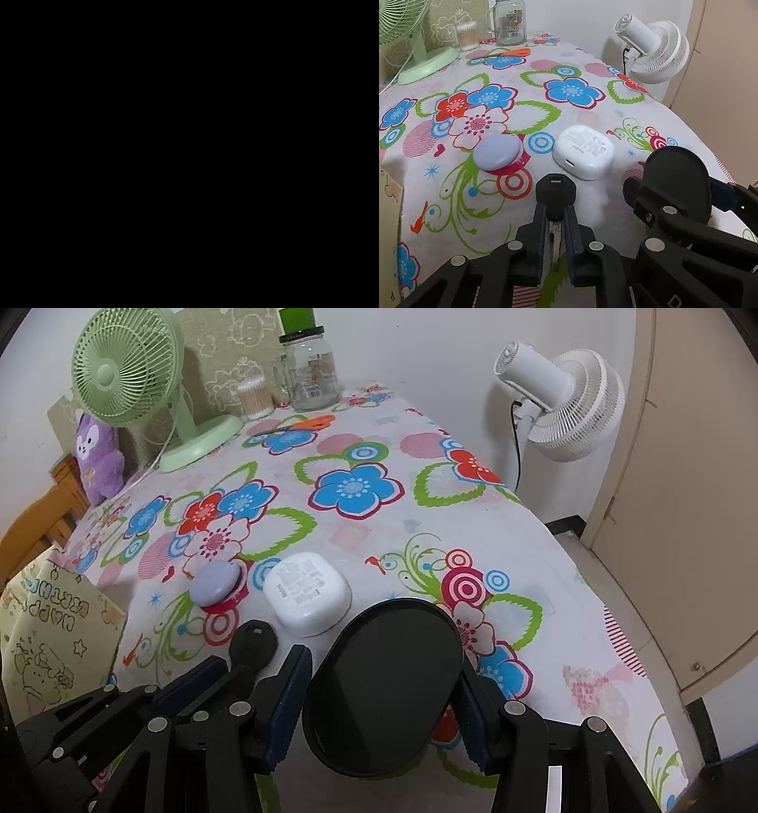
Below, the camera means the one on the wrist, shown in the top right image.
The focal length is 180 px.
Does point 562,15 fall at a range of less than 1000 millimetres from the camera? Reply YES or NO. YES
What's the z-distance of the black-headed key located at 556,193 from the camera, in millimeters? 127 millimetres
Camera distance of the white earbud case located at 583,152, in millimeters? 145 millimetres
